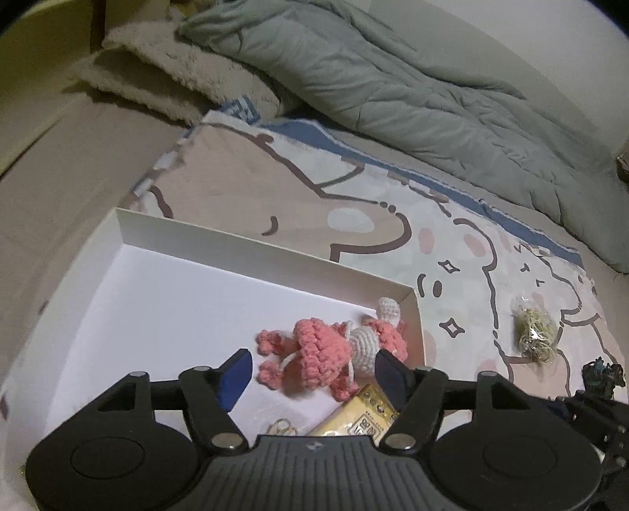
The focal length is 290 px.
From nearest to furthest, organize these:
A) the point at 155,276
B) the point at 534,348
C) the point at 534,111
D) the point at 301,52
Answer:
the point at 155,276, the point at 534,348, the point at 301,52, the point at 534,111

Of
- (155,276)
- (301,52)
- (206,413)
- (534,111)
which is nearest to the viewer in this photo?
(206,413)

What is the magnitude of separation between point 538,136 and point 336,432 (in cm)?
107.7

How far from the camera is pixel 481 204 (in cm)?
53.5

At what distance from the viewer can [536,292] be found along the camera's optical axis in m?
0.422

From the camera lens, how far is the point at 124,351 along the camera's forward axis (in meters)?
0.211

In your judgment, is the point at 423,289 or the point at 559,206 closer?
the point at 423,289

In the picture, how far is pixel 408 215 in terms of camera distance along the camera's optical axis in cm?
41.1

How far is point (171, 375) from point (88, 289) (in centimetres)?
11.5

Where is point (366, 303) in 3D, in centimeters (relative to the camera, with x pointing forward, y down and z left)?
(30.4, 1.6, -5.5)

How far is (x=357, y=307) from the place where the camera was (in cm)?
30.6

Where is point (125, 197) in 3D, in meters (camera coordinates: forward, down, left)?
(0.298, -0.112, 0.232)

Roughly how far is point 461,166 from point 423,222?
310mm

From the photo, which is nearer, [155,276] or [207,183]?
[155,276]

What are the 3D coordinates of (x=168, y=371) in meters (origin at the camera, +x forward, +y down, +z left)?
(0.216, 0.069, 0.120)

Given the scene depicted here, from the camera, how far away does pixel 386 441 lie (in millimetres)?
61

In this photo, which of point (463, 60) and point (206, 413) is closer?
point (206, 413)

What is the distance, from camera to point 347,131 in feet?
1.853

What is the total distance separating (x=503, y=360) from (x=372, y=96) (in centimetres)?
53.7

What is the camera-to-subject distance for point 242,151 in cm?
37.8

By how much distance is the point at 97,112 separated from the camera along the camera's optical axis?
0.386 meters

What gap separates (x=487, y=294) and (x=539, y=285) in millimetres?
180

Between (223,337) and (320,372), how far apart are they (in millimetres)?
93
